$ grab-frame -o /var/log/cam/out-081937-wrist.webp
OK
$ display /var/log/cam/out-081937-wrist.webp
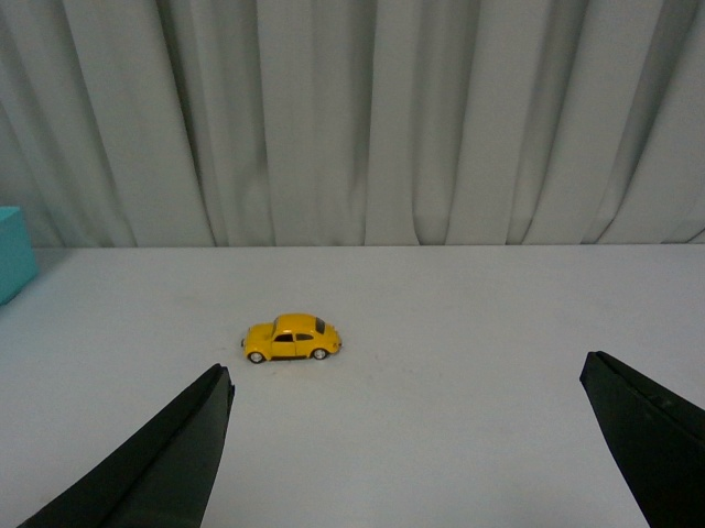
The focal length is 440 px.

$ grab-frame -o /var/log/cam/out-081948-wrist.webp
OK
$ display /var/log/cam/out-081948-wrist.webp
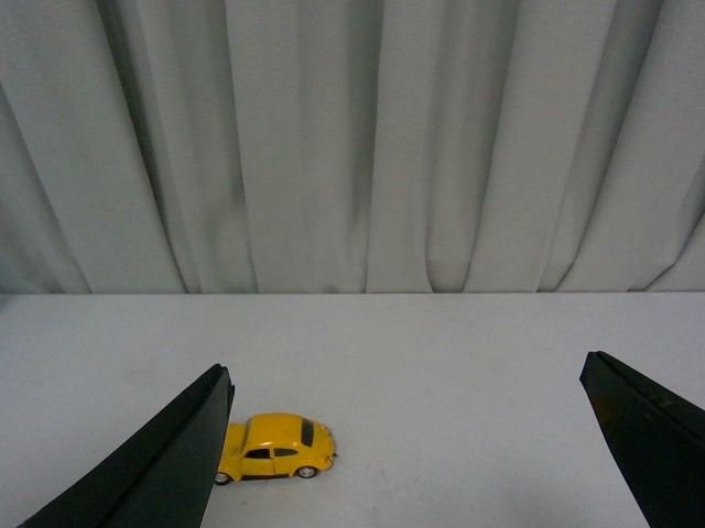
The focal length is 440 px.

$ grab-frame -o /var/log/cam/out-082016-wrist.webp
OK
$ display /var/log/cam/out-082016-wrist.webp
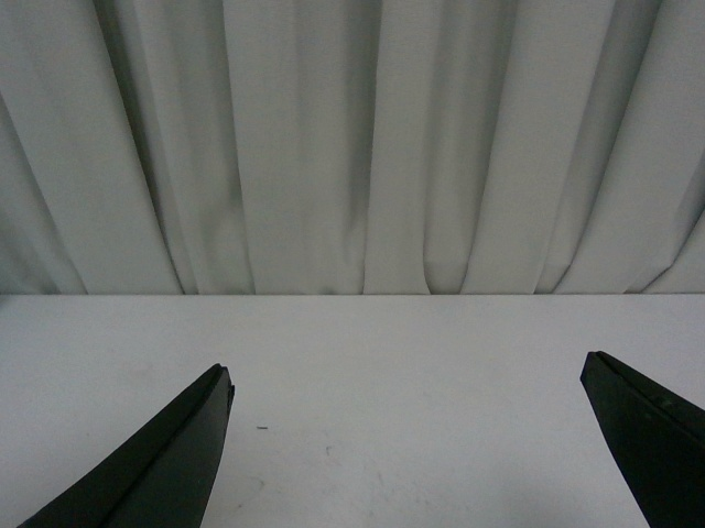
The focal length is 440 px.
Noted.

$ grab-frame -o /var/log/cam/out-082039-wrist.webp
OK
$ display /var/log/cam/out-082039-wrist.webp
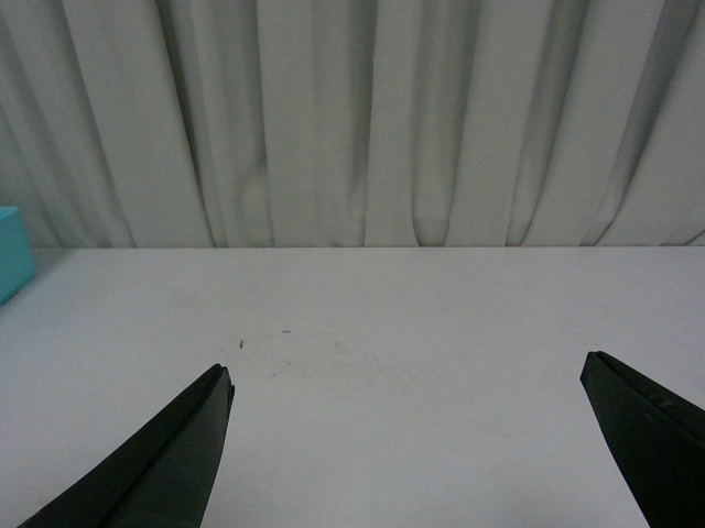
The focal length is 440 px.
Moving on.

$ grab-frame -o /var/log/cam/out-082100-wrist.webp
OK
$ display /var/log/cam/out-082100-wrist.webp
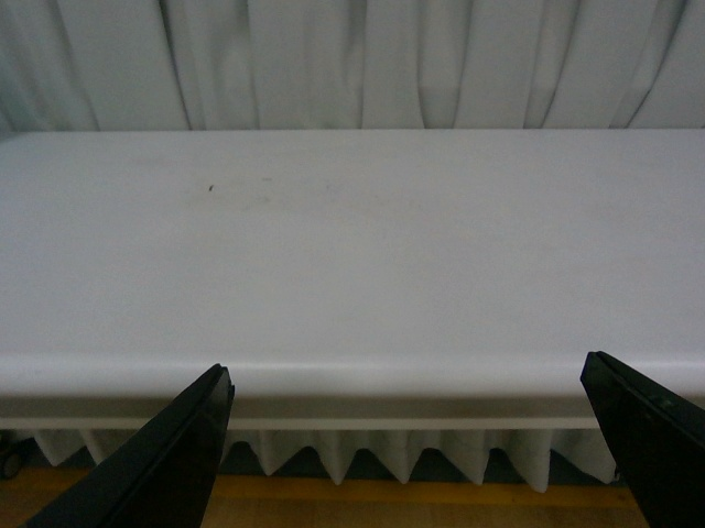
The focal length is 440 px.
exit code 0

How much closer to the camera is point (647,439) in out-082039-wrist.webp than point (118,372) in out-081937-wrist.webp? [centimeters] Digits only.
39.2

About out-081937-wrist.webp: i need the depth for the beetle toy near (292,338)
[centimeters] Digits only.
44.9

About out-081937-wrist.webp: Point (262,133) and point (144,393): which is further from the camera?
point (262,133)

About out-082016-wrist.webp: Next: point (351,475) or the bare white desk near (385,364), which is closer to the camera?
point (351,475)

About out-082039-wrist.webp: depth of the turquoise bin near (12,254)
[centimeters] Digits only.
58.1

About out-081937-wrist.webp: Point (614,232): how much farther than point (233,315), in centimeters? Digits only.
9.9

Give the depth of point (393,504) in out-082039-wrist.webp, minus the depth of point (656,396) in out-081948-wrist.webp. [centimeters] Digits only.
26.1

